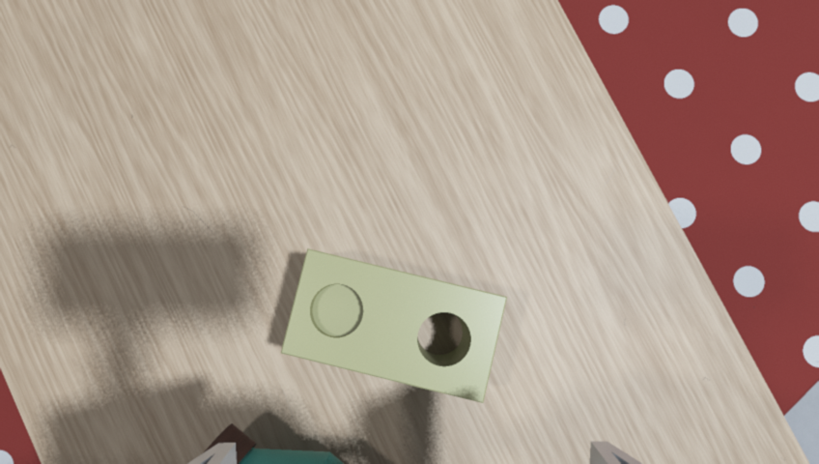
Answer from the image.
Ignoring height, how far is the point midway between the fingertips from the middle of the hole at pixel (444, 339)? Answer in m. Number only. 0.025
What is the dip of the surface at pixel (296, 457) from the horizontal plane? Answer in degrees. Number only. 82
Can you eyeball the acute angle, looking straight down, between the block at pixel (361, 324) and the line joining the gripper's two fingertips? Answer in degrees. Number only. 14
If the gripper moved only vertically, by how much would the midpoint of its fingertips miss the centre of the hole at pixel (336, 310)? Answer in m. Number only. 0.045
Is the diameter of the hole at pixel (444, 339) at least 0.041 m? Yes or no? No
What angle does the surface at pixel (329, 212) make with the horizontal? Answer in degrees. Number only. 0
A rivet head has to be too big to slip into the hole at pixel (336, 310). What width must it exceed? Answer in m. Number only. 0.021
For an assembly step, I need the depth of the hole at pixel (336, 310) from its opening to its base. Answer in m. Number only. 0.006
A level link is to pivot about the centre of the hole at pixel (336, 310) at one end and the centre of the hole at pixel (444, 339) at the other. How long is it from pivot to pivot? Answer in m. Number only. 0.043
